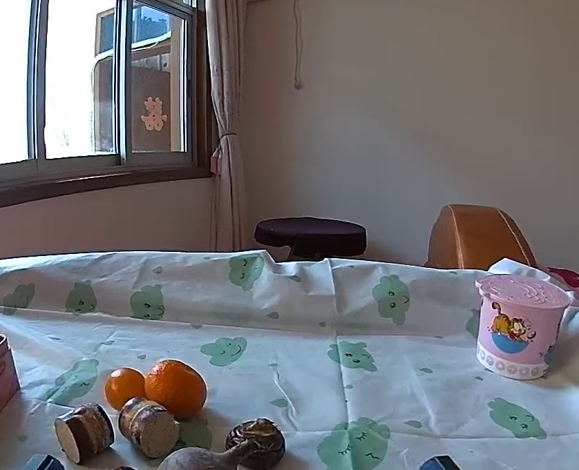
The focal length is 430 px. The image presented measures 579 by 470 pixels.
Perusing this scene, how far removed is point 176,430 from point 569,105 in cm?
270.8

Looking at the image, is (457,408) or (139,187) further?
(139,187)

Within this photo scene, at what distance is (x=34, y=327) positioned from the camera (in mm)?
420

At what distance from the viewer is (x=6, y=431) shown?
0.235 m

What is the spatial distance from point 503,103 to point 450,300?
2229 millimetres

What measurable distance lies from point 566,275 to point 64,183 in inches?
86.27

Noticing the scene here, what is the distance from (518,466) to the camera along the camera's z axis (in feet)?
0.766

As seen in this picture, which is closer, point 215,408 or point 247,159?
point 215,408

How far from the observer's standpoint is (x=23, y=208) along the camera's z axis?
1.310 metres

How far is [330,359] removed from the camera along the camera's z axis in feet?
1.268

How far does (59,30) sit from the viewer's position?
149.3cm

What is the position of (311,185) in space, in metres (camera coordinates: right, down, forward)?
(0.142, -0.314, 2.650)

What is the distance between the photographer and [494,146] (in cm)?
227.0

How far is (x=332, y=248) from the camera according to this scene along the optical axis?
217.1 centimetres

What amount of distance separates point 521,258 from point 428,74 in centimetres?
151.6

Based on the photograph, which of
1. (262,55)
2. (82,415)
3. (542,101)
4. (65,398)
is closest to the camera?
(82,415)

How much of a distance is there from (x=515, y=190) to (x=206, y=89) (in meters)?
1.895

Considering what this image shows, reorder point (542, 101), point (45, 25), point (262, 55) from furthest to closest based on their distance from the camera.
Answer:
point (262, 55) → point (542, 101) → point (45, 25)

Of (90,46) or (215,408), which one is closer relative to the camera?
(215,408)

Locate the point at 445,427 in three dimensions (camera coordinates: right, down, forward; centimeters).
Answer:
(12.3, 13.8, 28.2)

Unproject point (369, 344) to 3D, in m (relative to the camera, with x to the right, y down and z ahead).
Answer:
(0.085, 0.111, 0.427)

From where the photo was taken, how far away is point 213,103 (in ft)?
7.856

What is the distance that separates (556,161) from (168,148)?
7.416ft
